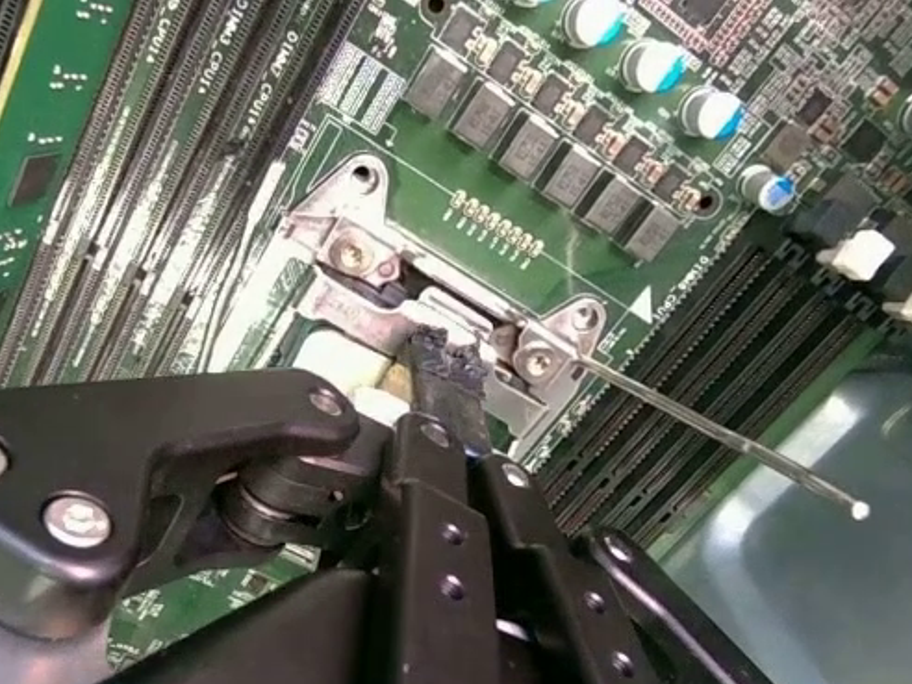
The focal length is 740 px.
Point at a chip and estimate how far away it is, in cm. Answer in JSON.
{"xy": [438, 80], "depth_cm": 12.9}
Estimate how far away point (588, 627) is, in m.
0.088
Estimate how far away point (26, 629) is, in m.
0.067
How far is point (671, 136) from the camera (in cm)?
14.1
